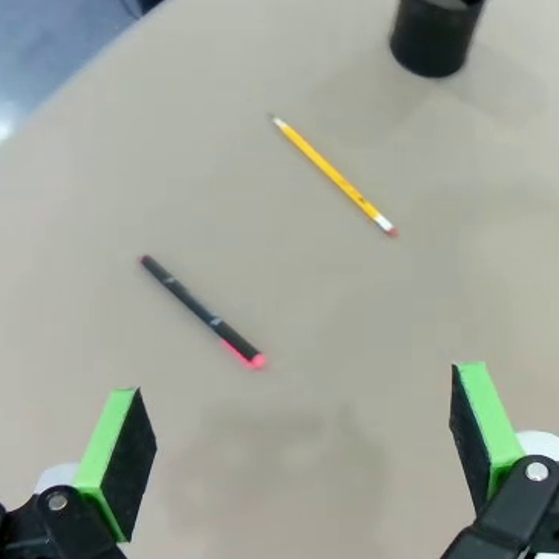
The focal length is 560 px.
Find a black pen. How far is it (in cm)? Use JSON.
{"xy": [236, 343], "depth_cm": 43.1}
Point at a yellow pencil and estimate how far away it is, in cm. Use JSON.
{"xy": [284, 126], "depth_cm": 50.3}
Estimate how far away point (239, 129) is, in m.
0.508
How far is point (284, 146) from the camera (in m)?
0.501
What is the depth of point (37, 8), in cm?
178.0
